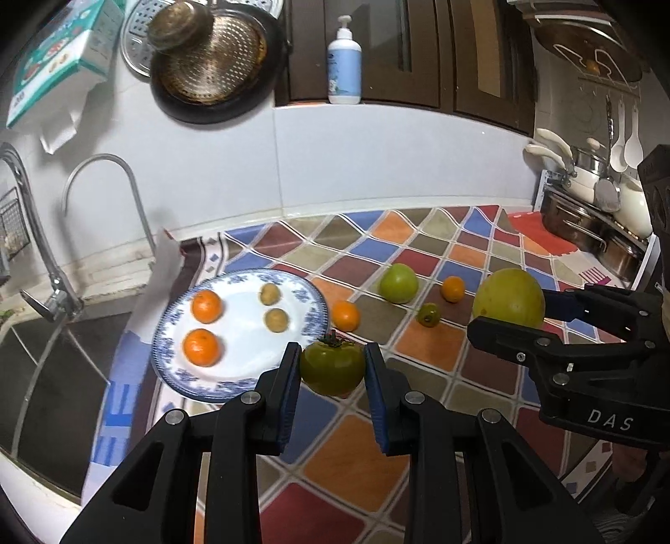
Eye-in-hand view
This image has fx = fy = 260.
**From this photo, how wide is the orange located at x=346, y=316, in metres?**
That'd be about 0.031 m.

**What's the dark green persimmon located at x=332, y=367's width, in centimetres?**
Something like 2.9 cm.

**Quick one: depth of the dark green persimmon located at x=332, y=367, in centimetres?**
That's 10.4 cm.

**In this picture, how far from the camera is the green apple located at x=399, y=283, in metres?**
0.299 m.

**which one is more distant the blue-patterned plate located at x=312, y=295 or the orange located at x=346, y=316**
The blue-patterned plate, by depth.

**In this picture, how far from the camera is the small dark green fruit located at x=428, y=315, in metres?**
0.274 m.

